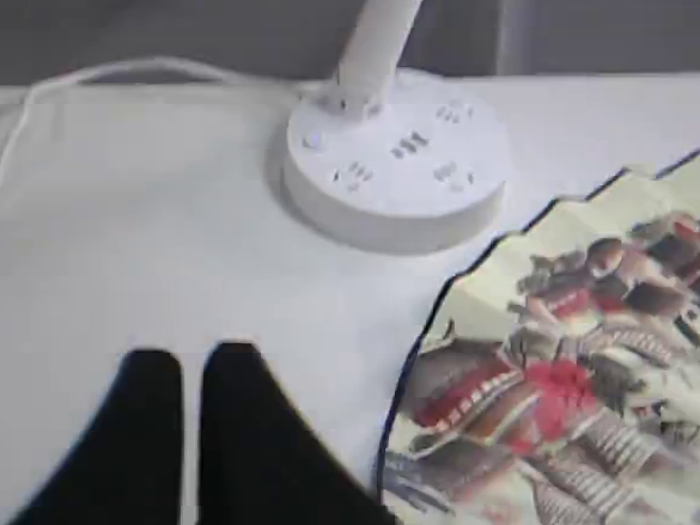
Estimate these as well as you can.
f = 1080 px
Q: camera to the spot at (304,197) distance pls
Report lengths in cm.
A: 69.4 centimetres
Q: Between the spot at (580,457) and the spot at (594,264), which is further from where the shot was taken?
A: the spot at (594,264)
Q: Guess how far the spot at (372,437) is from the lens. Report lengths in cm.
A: 59.6 centimetres
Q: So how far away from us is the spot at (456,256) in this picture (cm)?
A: 69.2 centimetres
